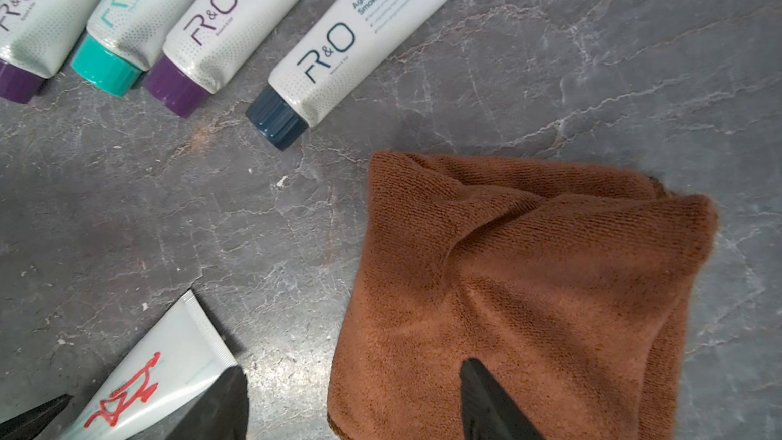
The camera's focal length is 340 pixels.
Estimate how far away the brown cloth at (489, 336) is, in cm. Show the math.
True span ≈ 16.3 cm
Opposite edges: (347, 311), (680, 371)
Span in the image = √((680 − 347)² + (371 − 311)²) = 338 px
Distance = focal length × true span ÷ span in the image = 340 × 16.3 ÷ 338 = 16.4 cm
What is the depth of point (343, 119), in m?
0.19
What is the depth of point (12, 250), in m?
0.22
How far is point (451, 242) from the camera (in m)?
0.16
